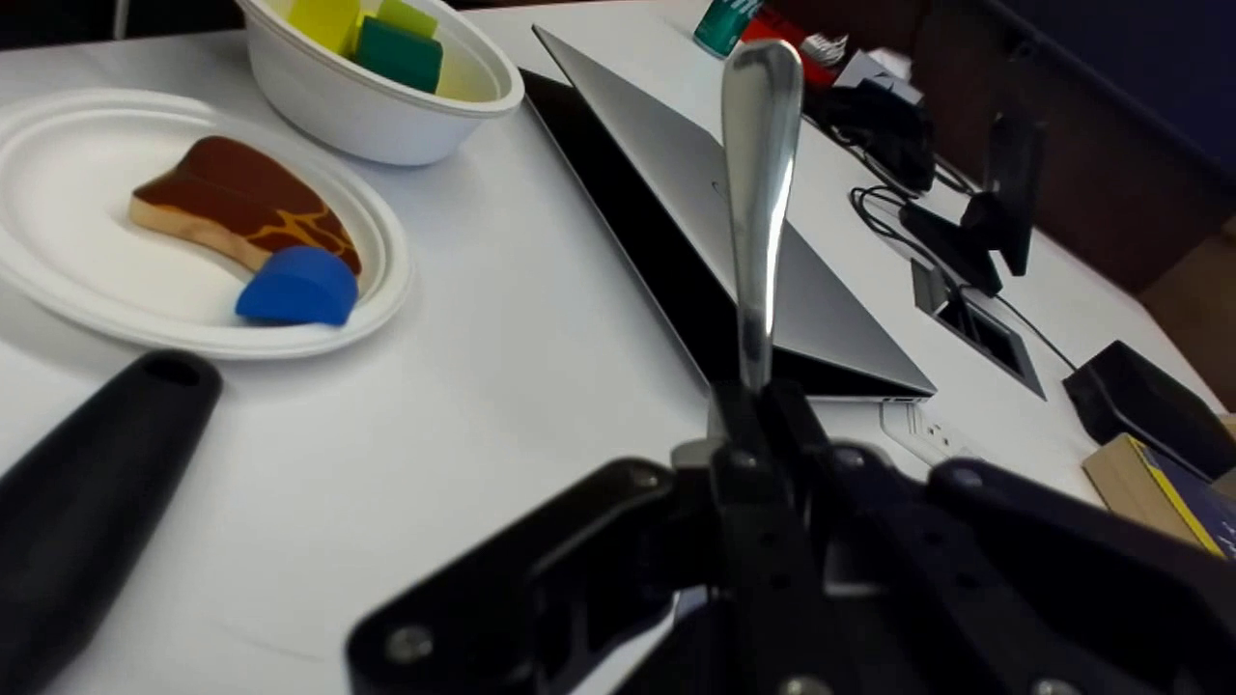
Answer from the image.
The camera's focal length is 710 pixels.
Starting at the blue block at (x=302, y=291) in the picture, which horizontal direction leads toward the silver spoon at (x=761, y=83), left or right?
right
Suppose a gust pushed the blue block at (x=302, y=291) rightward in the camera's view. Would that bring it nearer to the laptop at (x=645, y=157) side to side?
yes
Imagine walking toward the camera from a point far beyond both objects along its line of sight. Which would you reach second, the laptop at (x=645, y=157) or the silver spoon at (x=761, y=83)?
the silver spoon
